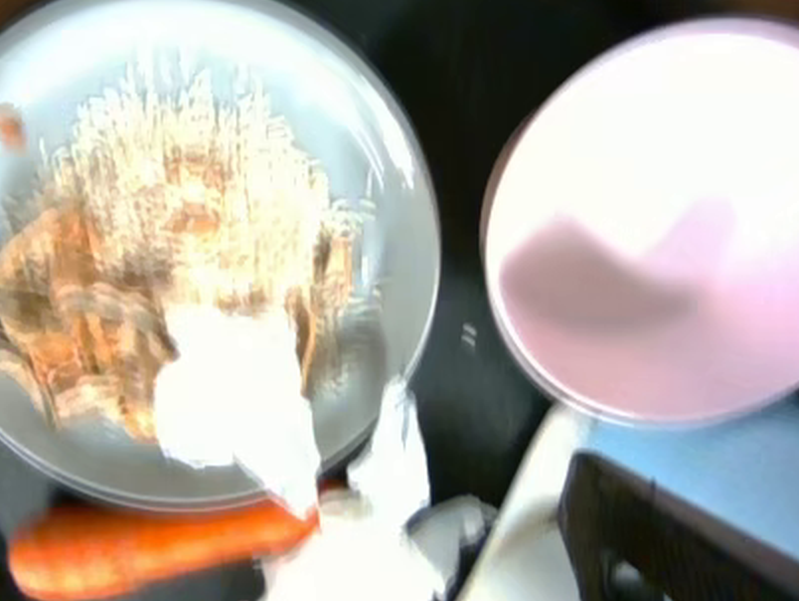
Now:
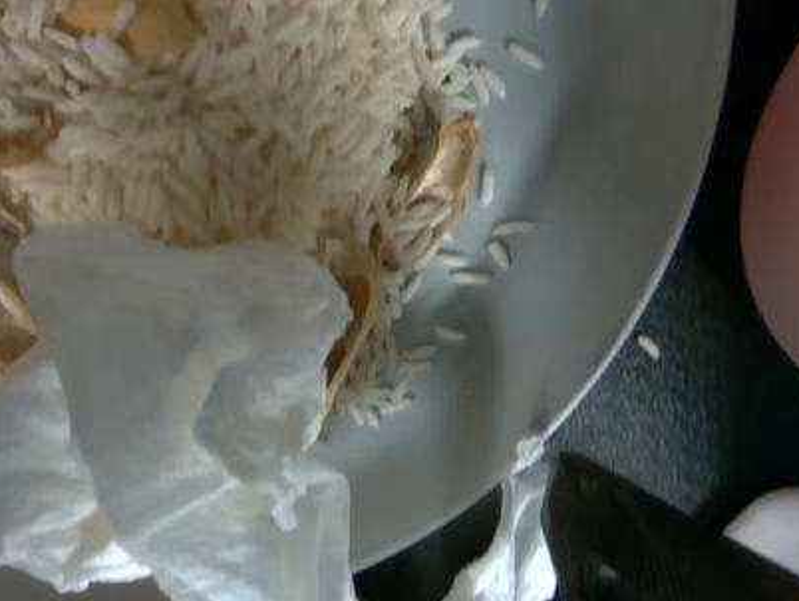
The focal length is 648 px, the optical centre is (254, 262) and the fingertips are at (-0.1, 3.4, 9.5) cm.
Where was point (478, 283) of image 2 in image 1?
[370, 309]
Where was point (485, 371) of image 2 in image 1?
[380, 351]
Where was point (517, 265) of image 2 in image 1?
[386, 299]
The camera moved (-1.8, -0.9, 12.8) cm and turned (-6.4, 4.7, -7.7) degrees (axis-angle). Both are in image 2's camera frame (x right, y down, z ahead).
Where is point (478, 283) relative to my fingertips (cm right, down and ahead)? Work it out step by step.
Match in image 1: (370, 309)
Lens distortion: small
Without the rotation = (370, 309) rotated by (6.4, -4.7, 7.7) degrees = (313, 248)
Shift in x = 313 − 478 = -165 px
Pixels from centre = 313 − 254 = 59 px
Depth = (focal length × move right − pixels from centre × move ahead) / shift = (648 × (-1.8) − 59 × 12.8) / (-165) = (-1166.4 − 755.2) / (-165) = -1921.6 / (-165) = 11.6 cm
Right of the camera = (x − centre x) × depth / focal length = (478 − 254) × 11.6 / 648 = 4.0 cm
Down from the camera = (y − centre y) × depth / focal length = (283 − 262) × 11.6 / 648 = 0.4 cm
Offset = (right, down, depth) − fingertips = (4.0, 0.4, 11.6) − (-0.1, 3.4, 9.5) = (4.1, -3.0, 2.1) cm
Would closing now pinch that exact spot? no
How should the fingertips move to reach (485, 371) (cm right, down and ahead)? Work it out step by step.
Match in image 1: (380, 351)
Lens distortion: small
Without the rotation = (380, 351) rotated by (6.4, -4.7, 7.7) degrees = (317, 290)
Shift in x = 317 − 485 = -168 px
Pixels from centre = 317 − 254 = 63 px
Depth = (focal length × move right − pixels from centre × move ahead) / shift = (648 × (-1.8) − 63 × 12.8) / (-168) = (-1166.4 − 806.4) / (-168) = -1972.8 / (-168) = 11.7 cm
Right of the camera = (x − centre x) × depth / focal length = (485 − 254) × 11.7 / 648 = 4.2 cm
Down from the camera = (y − centre y) × depth / focal length = (371 − 262) × 11.7 / 648 = 2.0 cm
Offset = (right, down, depth) − fingertips = (4.2, 2.0, 11.7) − (-0.1, 3.4, 9.5) = (4.3, -1.4, 2.2) cm
Would closing now pinch that exact spot? no
